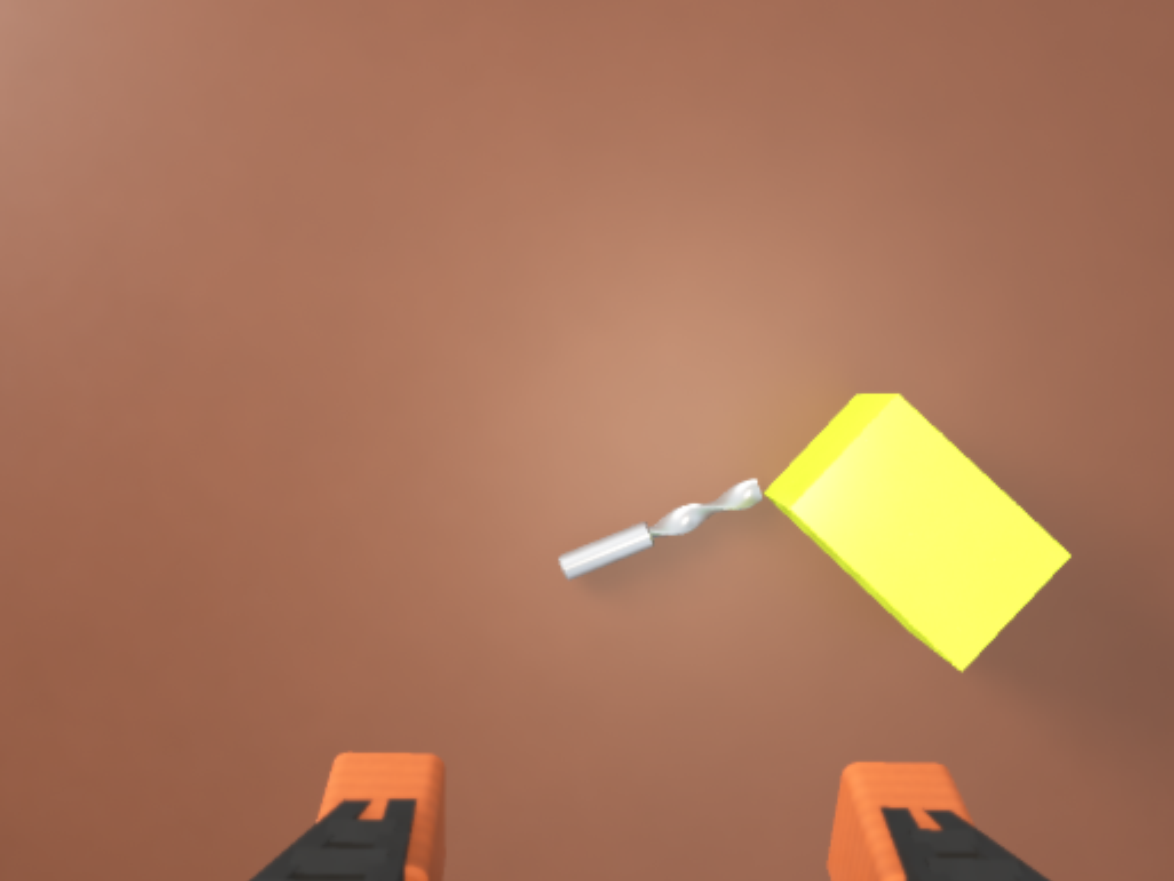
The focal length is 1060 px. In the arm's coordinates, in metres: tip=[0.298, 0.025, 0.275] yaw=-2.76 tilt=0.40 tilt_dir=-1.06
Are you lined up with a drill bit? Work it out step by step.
Drill bit: at (662, 527)
Where the gripper would land: (619, 518)
Offset right in the image: about 0.014 m
Offset up in the image: about -0.002 m
Image right, in the arm's axes = (cos(yaw), sin(yaw)) = (cos(-2.76), sin(-2.76)) = (-0.928, -0.372)
Image up, in the arm's axes = (-sin(yaw), cos(yaw)) = (0.372, -0.928)
Move = offset right * image right + offset up * image up = 0.014 * (-0.928, -0.372) + (-0.002) * (0.372, -0.928) = (-0.014, -0.003) m
Target = tip + move = (0.298, 0.025) + (-0.014, -0.003) = (0.284, 0.022) m
Length of the move = sqrt((-0.014)^2 + (-0.003)^2) = 0.014 m
Lined up (within 0.02 m)? 0.014 < 0.02, so yes
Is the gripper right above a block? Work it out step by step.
Block: at (918, 525)
Where the gripper would land: (619, 518)
Offset right in the image: about 0.087 m
Offset up in the image: about 0.007 m
Image right, in the arm's axes = (cos(yaw), sin(yaw)) = (cos(-2.76), sin(-2.76)) = (-0.928, -0.372)
Image up, in the arm's axes = (-sin(yaw), cos(yaw)) = (0.372, -0.928)
Move = offset right * image right + offset up * image up = 0.087 * (-0.928, -0.372) + 0.007 * (0.372, -0.928) = (-0.078, -0.039) m
Target = tip + move = (0.298, 0.025) + (-0.078, -0.039) = (0.220, -0.014) m
Length of the move = sqrt((-0.078)^2 + (-0.039)^2) = 0.087 m
Lined up (within 0.02 m)? 0.087 >= 0.02, so no
